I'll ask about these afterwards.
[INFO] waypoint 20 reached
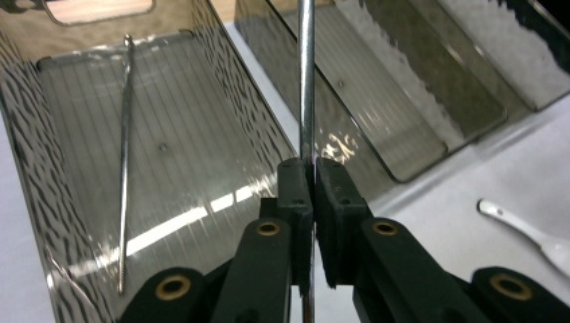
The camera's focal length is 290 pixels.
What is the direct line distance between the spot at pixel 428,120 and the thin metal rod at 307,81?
approx 291 millimeters
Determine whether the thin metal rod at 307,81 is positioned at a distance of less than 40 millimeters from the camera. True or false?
False.
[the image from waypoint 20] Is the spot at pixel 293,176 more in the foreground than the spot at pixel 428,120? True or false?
True.
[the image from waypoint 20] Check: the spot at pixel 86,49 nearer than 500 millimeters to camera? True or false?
True.
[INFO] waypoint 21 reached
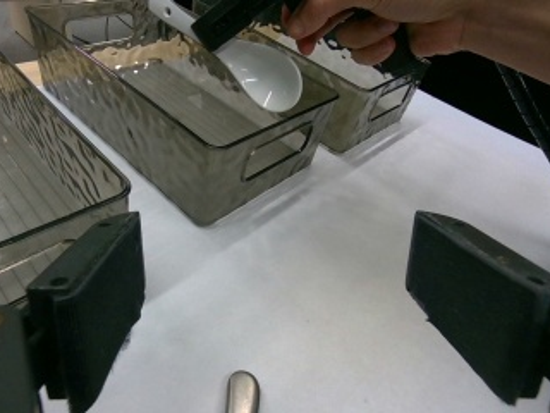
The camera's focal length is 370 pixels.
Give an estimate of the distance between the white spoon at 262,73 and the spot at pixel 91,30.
Looks like 234 millimeters.
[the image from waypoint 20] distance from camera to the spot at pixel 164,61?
297 millimeters or so.
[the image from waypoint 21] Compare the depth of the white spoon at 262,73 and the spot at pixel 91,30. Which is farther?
I'd go with the spot at pixel 91,30.
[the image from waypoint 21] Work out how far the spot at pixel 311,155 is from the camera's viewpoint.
It's roughly 362 millimeters from the lens.
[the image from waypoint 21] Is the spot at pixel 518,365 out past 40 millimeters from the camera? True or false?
True.
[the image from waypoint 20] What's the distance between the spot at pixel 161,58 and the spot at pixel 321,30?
About 195 millimeters apart.
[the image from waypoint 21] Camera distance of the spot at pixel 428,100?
Its depth is about 566 millimeters.
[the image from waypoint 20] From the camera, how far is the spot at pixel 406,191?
Maybe 301 millimeters.
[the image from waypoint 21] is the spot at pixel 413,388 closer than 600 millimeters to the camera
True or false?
True.
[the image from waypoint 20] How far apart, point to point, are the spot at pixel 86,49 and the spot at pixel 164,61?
They're about 72 millimeters apart.
